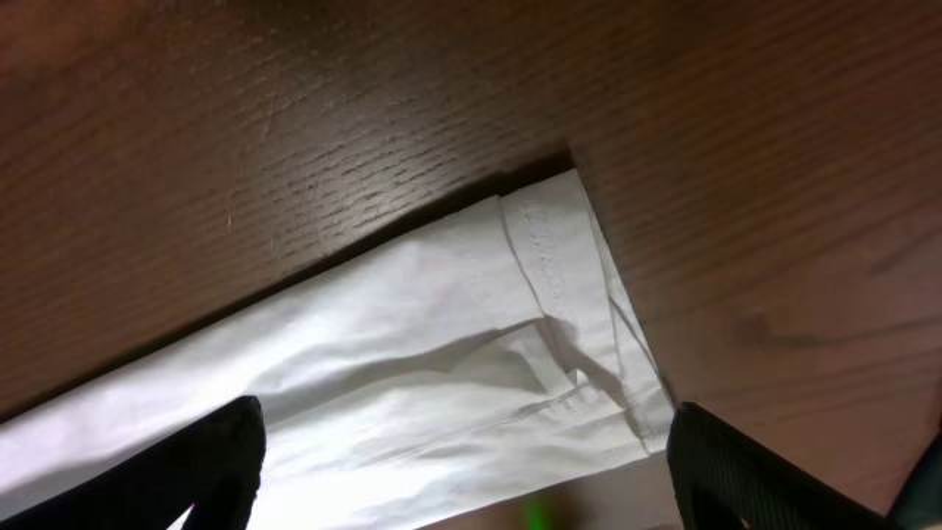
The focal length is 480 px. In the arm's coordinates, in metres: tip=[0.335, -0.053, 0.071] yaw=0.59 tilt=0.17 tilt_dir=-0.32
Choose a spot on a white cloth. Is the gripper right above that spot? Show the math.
White cloth: pixel (446, 370)
Where the gripper would land: (443, 243)
Gap right in the picture ≈ 0.001 m
Gap up in the picture ≈ -0.062 m
Picture right, in the arm's axes = (cos(yaw), sin(yaw)) = (cos(0.59), sin(0.59)) = (0.831, 0.556)
Picture up, in the arm's axes = (-sin(yaw), cos(yaw)) = (-0.556, 0.831)
Move = gap right · picture right + gap up · picture up = 0.001 · (0.831, 0.556) + (-0.062) · (-0.556, 0.831) = (0.035, -0.051) m
New position = tip + move = (0.335, -0.053) + (0.035, -0.051) = (0.370, -0.104) m
Distance to move = √(0.035² + (-0.051)²) = 0.062 m
Lined up (within 0.02 m)? 0.062 ≥ 0.02, so no
